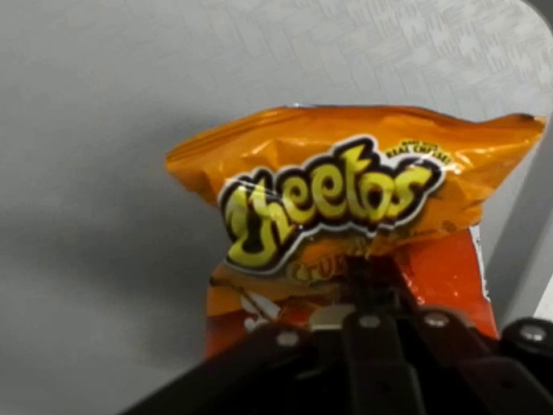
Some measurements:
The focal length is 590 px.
Input: Along the viewing direction, how far away is the bag at x=338, y=184? Measure in inches. No need to be exact. Don't use digits.
Output: Six inches.
Input: what depth is the surface at x=66, y=90 at
Measure in inches. No need to be exact. Don't use digits.
Output: Nine inches.
Input: If you stretched a string from the surface at x=121, y=341 straight to the bag at x=338, y=184, how long would it be? Measure in inches. No need to be exact. Don't use digits.
Output: Six inches.
Input: Find the distance between the surface at x=237, y=288 and the camera. Measure in inches. No need to be exact. Don't use digits.
Output: Seven inches.
